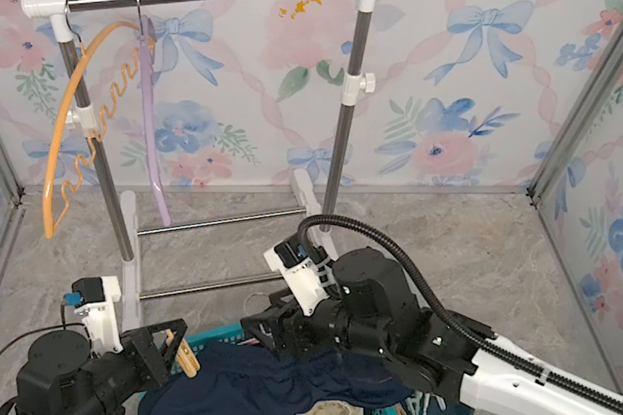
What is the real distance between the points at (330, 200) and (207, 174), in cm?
34.0
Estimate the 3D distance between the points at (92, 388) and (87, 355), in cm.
5.3
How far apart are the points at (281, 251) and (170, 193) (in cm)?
64.3
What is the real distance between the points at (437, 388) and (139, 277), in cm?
64.9
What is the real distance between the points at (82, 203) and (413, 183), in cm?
75.2
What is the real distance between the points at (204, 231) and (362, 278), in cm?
64.3
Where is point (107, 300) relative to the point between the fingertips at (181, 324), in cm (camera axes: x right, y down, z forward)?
-7.6, -3.7, -7.3
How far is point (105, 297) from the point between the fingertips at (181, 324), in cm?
11.4
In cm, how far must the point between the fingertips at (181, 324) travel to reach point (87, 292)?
13.6
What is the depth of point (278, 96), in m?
1.096
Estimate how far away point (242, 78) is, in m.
1.064
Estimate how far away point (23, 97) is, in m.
1.083
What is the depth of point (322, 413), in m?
0.810
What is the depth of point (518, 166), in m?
1.240
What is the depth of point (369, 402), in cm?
79.4
